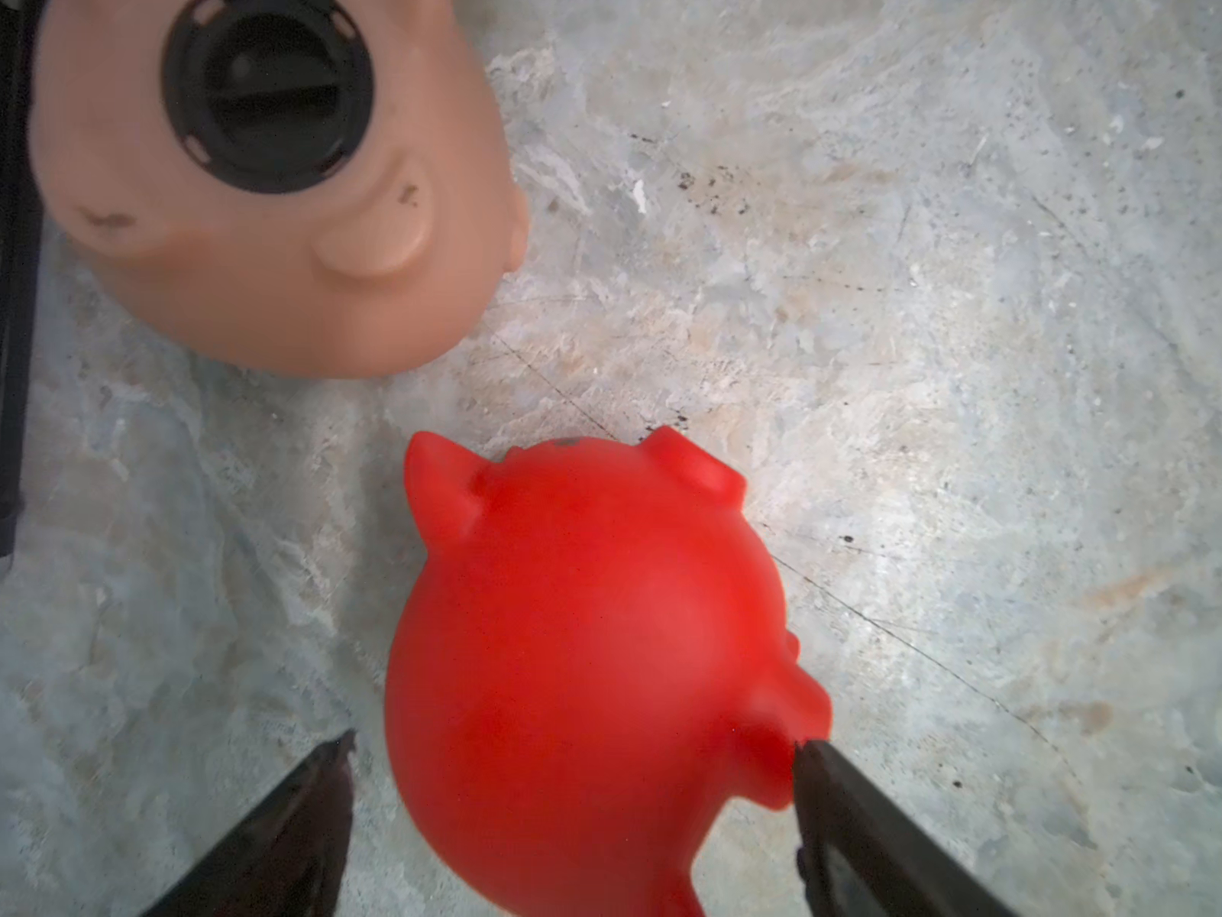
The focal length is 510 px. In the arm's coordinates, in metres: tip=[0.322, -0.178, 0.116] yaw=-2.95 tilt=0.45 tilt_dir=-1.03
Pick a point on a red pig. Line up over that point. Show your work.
Red pig: at (602, 695)
Going straight down, the gripper lands at: (581, 710)
Gap right in the picture ~ 0.005 m
Gap up in the picture ~ 0.003 m
Picture right, in the arm's axes = (cos(yaw), sin(yaw)) = (cos(-2.95), sin(-2.95)) = (-0.982, -0.190)
Picture up, in the arm's axes = (-sin(yaw), cos(yaw)) = (0.190, -0.982)
Move = gap right * picture right + gap up * picture up = 0.005 * (-0.982, -0.190) + 0.003 * (0.190, -0.982) = (-0.004, -0.004) m
Goal = tip + move = (0.322, -0.178) + (-0.004, -0.004) = (0.318, -0.182) m
Length of the move = sqrt((-0.004)**2 + (-0.004)**2) = 0.006 m
Lined up before the move (within 0.02 m)? 0.006 < 0.02, so yes
